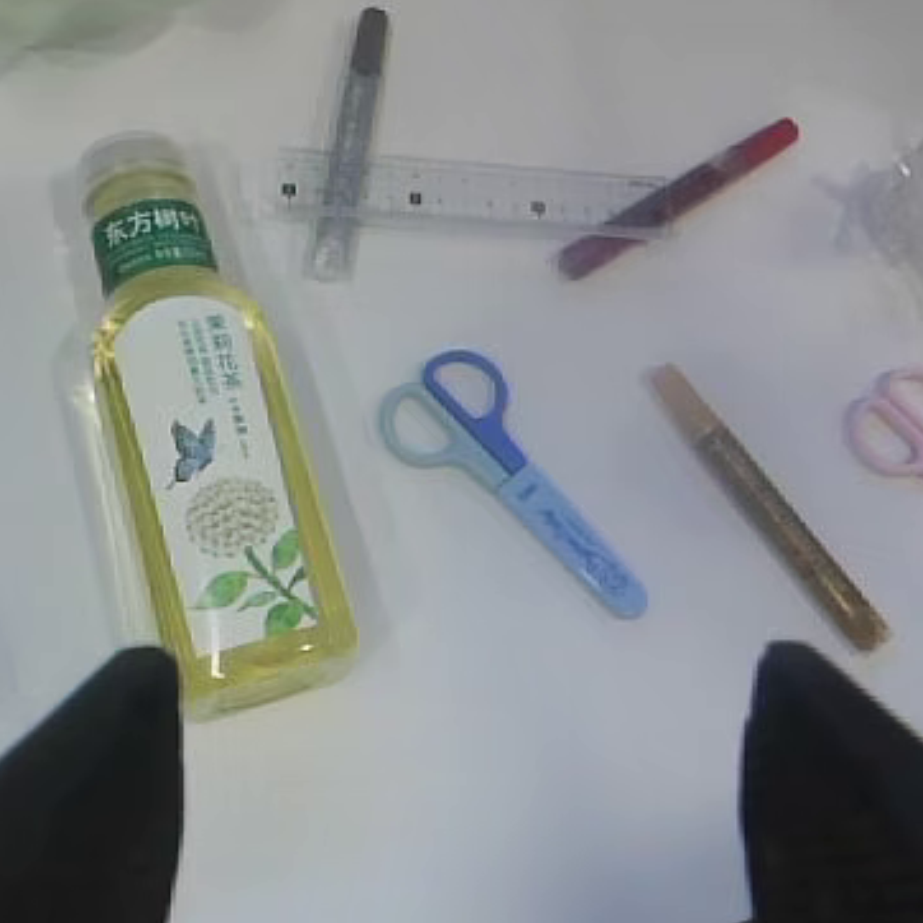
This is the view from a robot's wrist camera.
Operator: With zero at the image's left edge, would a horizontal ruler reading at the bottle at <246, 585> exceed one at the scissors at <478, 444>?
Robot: no
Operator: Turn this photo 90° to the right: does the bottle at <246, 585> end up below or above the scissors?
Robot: above
